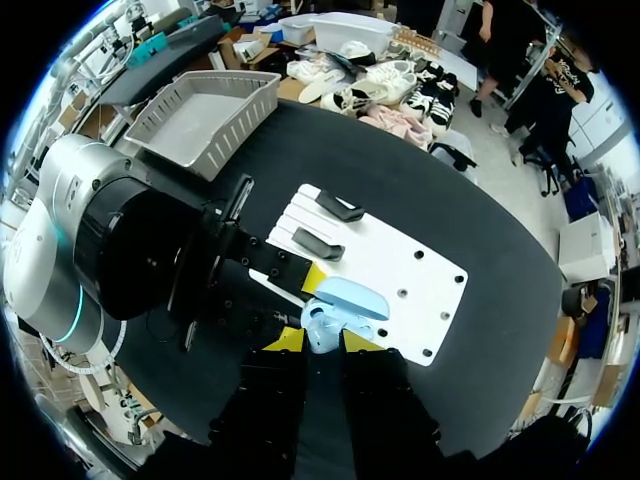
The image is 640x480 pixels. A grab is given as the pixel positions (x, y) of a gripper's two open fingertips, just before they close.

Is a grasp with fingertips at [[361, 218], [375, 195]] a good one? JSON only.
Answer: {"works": false, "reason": "finger_hits_object"}

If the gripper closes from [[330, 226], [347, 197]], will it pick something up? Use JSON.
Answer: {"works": true}

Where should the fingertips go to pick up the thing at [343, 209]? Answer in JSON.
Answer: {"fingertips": [[331, 224], [345, 199]]}

